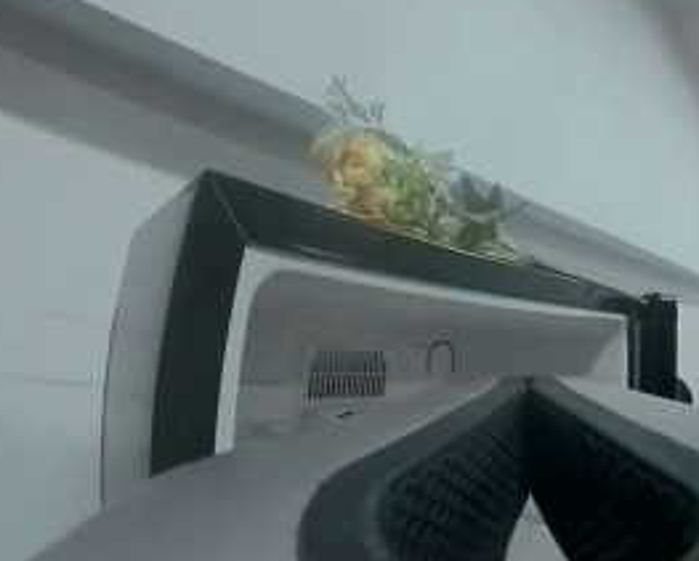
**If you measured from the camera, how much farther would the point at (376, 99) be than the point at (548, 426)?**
0.684 metres

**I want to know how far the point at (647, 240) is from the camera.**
1.305 metres

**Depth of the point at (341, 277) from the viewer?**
0.187 metres

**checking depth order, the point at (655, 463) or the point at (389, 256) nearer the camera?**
the point at (655, 463)

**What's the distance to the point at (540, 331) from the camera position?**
0.432 metres

